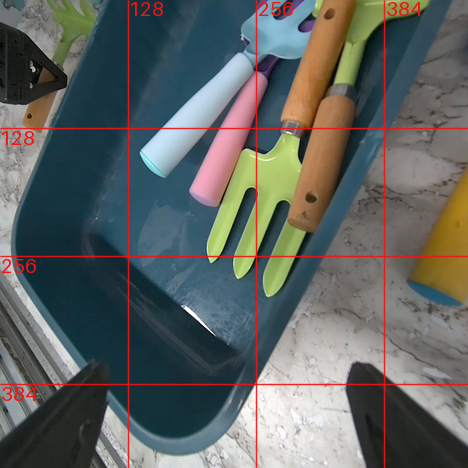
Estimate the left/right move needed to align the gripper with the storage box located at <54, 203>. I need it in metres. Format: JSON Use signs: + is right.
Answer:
{"right_m": -0.162}
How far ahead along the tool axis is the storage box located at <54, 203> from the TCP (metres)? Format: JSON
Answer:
{"value_m": 0.173}
